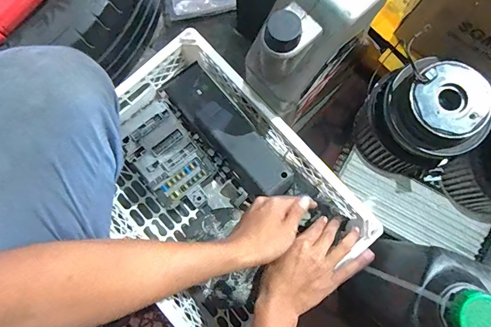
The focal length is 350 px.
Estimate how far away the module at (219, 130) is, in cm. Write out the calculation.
Edge pixels: (177, 74), (282, 195)
True size ≈ 27.2 cm
Apparent size = √((282 - 177)² + (195 - 74)²) = 160 px
Depth = focal length · true size / apparent size = 350 · 27.2 / 160 = 59.5 cm
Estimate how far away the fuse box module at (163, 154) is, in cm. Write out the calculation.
Edge pixels: (133, 116), (193, 192)
True size ≈ 16.7 cm
Apparent size = √((193 - 133)² + (192 - 116)²) = 97 px
Depth = focal length · true size / apparent size = 350 · 16.7 / 97 = 60.3 cm
